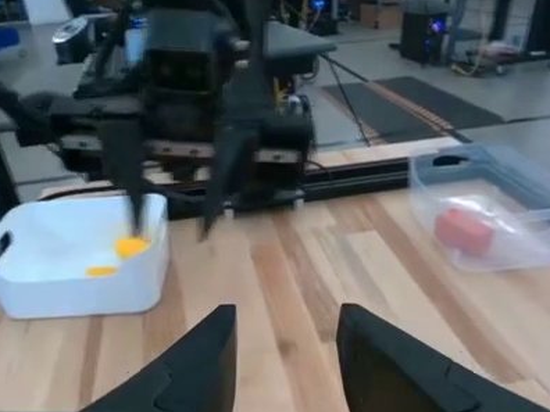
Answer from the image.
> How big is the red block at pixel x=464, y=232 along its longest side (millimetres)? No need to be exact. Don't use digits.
Sixty-seven millimetres
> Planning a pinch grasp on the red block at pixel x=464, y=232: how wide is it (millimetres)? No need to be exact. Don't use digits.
Forty-three millimetres
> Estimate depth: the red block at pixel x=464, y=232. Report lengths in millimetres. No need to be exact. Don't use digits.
Five hundred thirteen millimetres
